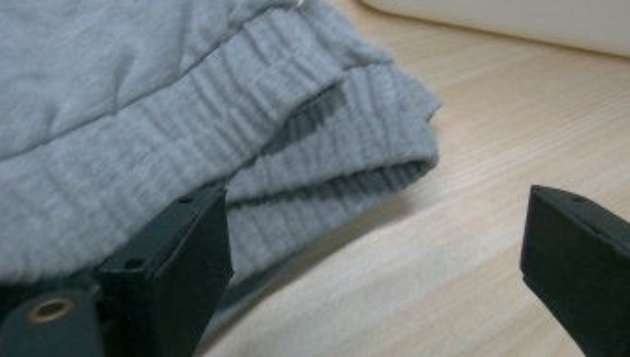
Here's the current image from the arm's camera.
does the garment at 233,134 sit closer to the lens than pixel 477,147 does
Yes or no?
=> Yes.
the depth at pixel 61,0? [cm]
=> About 16.6 centimetres.
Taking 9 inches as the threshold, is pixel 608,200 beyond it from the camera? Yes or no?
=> No.
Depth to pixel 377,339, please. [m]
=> About 0.123 metres.
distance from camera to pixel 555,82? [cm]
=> About 19.8 centimetres.
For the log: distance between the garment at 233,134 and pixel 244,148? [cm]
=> About 0.6 centimetres.
